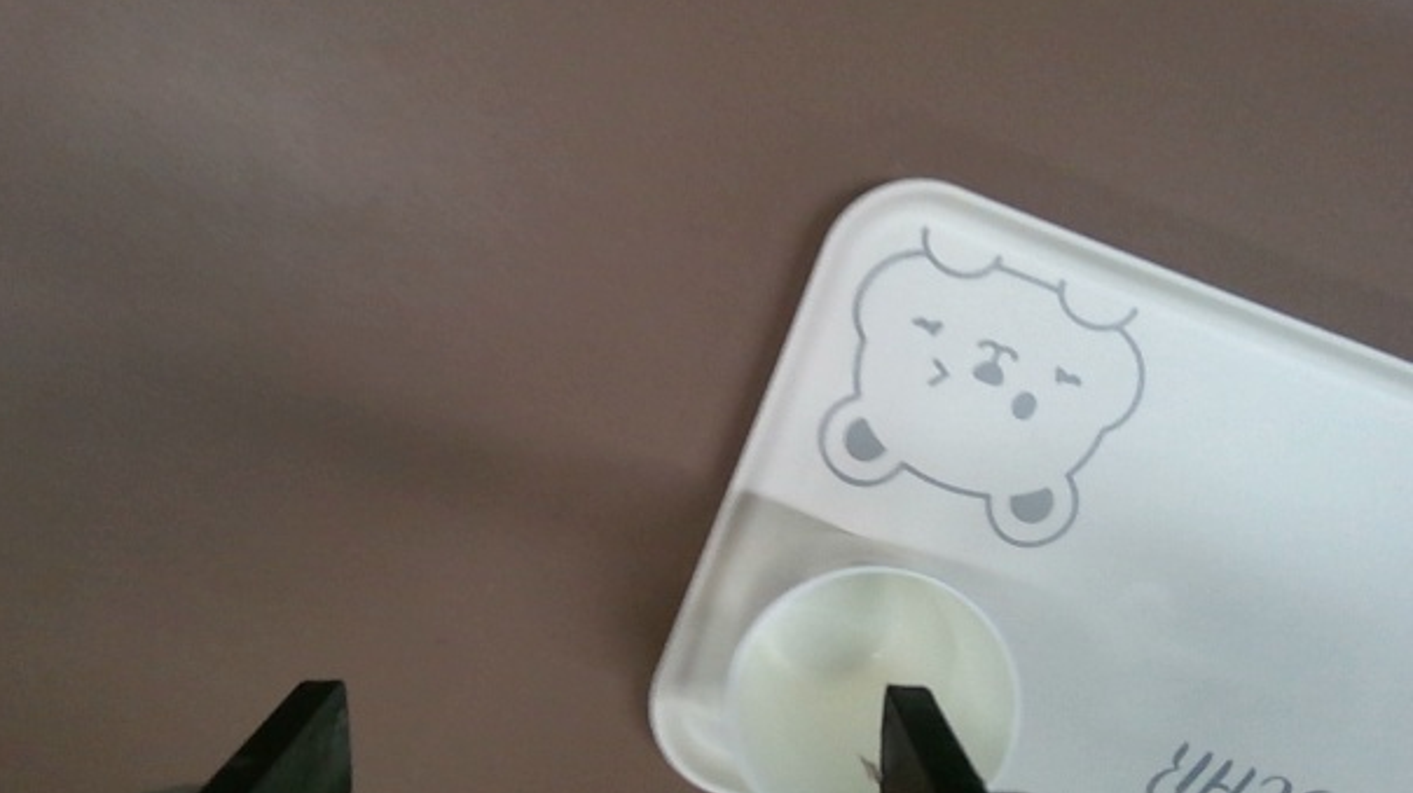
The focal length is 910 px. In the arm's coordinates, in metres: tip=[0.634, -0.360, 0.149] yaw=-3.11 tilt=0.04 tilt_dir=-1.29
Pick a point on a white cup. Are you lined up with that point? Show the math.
White cup: pixel (855, 632)
Going straight down, the gripper lands at: (647, 545)
Offset right in the picture ≈ 0.072 m
Offset up in the picture ≈ -0.031 m
Picture right, in the arm's axes = (cos(yaw), sin(yaw)) = (cos(-3.11), sin(-3.11)) = (-1.000, -0.032)
Picture up, in the arm's axes = (-sin(yaw), cos(yaw)) = (0.032, -1.000)
Move = offset right × picture right + offset up × picture up = 0.072 × (-1.000, -0.032) + (-0.031) × (0.032, -1.000) = (-0.073, 0.029) m
New position = tip + move = (0.634, -0.360) + (-0.073, 0.029) = (0.561, -0.331) m
Length of the move = √((-0.073)² + 0.029²) = 0.079 m
Lined up (within 0.02 m)? 0.079 ≥ 0.02, so no
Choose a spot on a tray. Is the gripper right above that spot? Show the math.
Tray: pixel (1156, 473)
Going straight down, the gripper lands at: (647, 545)
Offset right in the picture ≈ 0.177 m
Offset up in the picture ≈ 0.023 m
Picture right, in the arm's axes = (cos(yaw), sin(yaw)) = (cos(-3.11), sin(-3.11)) = (-1.000, -0.032)
Picture up, in the arm's axes = (-sin(yaw), cos(yaw)) = (0.032, -1.000)
Move = offset right × picture right + offset up × picture up = 0.177 × (-1.000, -0.032) + 0.023 × (0.032, -1.000) = (-0.176, -0.029) m
New position = tip + move = (0.634, -0.360) + (-0.176, -0.029) = (0.458, -0.389) m
Length of the move = √((-0.176)² + (-0.029)²) = 0.178 m
Lined up (within 0.02 m)? 0.178 ≥ 0.02, so no
